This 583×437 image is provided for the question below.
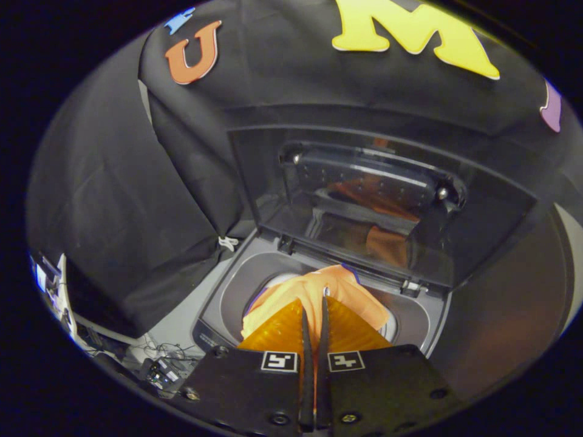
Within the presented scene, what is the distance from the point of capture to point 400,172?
0.149 metres

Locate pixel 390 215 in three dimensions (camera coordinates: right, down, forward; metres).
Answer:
(0.107, -0.004, 0.194)

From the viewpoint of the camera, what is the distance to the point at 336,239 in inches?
10.73

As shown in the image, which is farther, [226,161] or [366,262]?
[226,161]

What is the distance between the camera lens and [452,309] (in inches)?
6.98

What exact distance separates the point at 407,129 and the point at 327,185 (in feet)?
1.042

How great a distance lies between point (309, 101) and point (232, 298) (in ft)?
1.704

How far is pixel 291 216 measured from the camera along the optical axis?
28.7 cm

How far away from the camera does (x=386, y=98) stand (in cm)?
30.8

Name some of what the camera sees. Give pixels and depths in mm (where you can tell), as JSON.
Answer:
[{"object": "orange garment", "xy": [312, 291]}, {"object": "washing machine lid", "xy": [373, 200], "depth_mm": 192}]

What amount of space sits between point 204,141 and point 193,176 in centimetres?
24.4

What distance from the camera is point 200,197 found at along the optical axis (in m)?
0.957

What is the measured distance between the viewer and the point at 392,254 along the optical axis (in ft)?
0.765

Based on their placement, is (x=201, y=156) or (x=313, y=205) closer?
(x=313, y=205)

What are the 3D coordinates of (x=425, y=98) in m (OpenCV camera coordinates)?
(0.267, -0.297, 0.257)

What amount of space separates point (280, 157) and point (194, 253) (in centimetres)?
117.0

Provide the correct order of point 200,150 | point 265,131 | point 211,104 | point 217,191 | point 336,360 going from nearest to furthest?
1. point 336,360
2. point 265,131
3. point 211,104
4. point 200,150
5. point 217,191

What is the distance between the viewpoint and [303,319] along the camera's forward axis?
0.108 metres
